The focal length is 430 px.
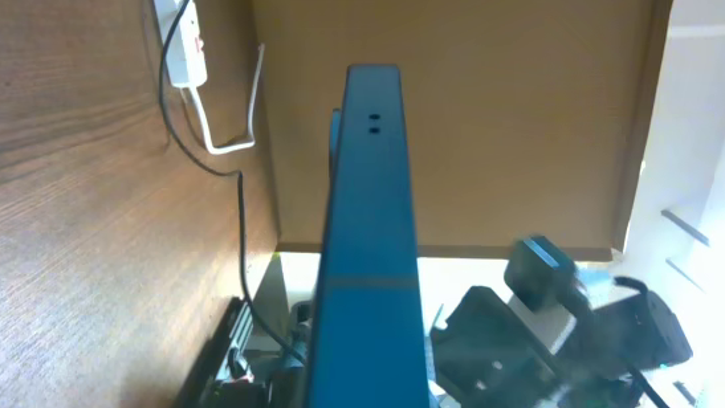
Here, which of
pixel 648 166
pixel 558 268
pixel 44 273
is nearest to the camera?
pixel 558 268

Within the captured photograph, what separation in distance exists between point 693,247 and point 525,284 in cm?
299.1

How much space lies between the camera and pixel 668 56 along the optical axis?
7.300ft

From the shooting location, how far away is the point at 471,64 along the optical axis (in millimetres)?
850

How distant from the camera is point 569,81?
33.17 inches

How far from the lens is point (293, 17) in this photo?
85.7cm

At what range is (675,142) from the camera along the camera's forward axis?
7.810 feet

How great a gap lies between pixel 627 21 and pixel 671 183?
7.012 feet

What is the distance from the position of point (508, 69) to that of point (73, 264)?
786mm

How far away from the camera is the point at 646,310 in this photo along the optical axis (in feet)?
0.996

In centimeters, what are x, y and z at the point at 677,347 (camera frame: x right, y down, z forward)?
(22.6, 10.3, 29.6)

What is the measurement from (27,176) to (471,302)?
32.6 centimetres

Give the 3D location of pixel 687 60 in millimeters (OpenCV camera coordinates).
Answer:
(1718, -761, 2221)

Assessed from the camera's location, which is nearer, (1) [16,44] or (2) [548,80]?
(1) [16,44]

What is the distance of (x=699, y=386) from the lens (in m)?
2.370

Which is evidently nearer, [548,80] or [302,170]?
[548,80]

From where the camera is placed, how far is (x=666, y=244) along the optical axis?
8.541ft

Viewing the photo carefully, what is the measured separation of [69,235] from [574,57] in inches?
33.97

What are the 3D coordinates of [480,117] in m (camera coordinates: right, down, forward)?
(0.242, -0.178, 0.882)

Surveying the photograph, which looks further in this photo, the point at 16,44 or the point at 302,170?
the point at 302,170

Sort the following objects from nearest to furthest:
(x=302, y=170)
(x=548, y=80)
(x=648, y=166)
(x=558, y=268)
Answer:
(x=558, y=268)
(x=548, y=80)
(x=302, y=170)
(x=648, y=166)

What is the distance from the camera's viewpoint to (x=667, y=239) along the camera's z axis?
8.492 feet

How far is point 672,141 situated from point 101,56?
2831 millimetres
